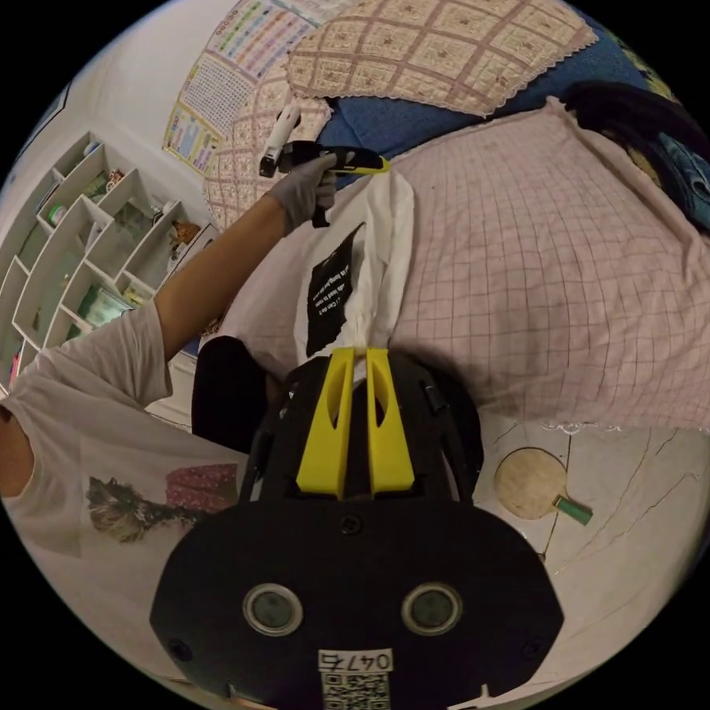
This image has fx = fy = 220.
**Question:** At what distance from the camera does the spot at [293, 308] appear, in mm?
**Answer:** I'd estimate 438mm.

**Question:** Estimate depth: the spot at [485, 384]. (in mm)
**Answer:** Looks like 195mm.

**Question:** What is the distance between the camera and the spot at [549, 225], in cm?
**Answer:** It's roughly 15.6cm from the lens.

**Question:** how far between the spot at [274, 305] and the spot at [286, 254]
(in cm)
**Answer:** Around 25.3cm.

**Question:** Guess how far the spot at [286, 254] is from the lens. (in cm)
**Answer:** Roughly 67.1cm from the viewpoint.

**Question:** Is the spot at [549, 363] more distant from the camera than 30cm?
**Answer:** nope

